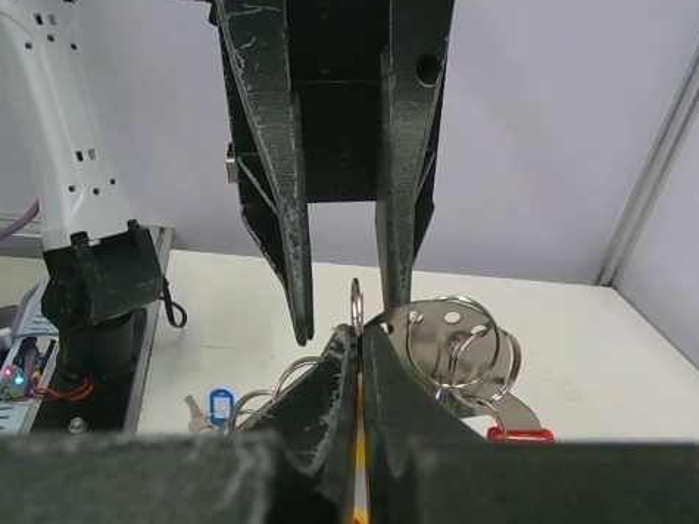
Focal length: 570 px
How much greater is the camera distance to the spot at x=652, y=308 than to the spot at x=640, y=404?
Roughly 215 mm farther from the camera.

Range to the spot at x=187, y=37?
Somewhere near 707 mm.

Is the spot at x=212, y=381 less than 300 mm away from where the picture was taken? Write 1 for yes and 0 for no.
0

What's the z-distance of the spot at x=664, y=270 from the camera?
Approximately 864 mm.

